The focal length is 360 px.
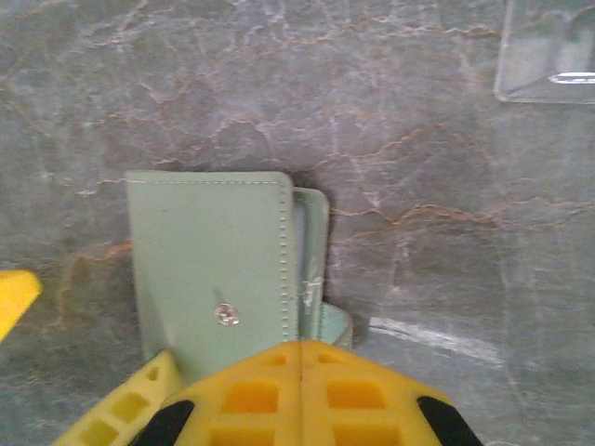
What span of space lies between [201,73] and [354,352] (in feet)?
0.394

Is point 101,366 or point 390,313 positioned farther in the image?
point 101,366

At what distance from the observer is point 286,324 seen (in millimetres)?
127

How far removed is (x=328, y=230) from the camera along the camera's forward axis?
0.131 metres

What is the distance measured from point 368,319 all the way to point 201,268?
0.209 ft

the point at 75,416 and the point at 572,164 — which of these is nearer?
the point at 572,164

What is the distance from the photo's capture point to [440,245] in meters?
0.119

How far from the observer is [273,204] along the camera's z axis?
0.395ft

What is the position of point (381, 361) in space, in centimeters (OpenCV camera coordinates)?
(3.0, 5.2, 13.4)

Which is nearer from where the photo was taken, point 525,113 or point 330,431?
point 330,431

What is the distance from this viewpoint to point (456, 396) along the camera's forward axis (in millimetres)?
127

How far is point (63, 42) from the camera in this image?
156mm

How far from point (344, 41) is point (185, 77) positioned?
0.206 feet

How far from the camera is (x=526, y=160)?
0.106 metres

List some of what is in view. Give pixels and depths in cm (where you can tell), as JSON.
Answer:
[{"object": "clear plastic stand", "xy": [548, 52]}, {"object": "card holder", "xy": [209, 261], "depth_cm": 13.0}]

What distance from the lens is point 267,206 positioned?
4.76 inches

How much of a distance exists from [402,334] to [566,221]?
63 millimetres

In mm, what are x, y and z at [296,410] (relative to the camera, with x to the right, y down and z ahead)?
(-1, 32, 61)
